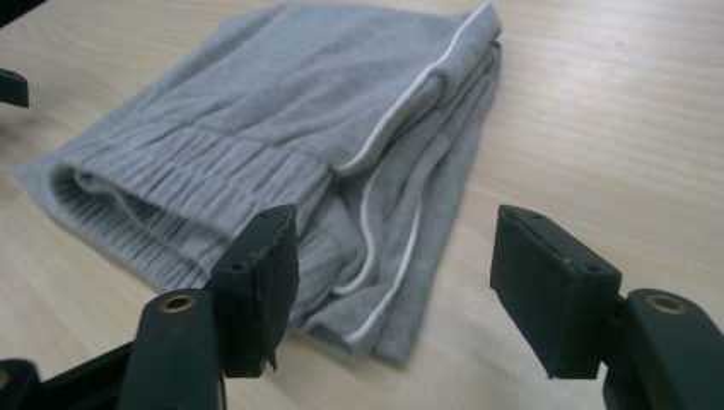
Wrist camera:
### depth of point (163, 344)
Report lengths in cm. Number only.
5.6

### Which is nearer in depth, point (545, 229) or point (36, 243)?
point (545, 229)

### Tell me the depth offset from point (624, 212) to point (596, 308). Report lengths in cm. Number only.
-8.5

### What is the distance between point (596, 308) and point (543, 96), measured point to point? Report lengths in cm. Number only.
16.0

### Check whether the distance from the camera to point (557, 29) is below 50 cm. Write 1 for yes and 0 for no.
1

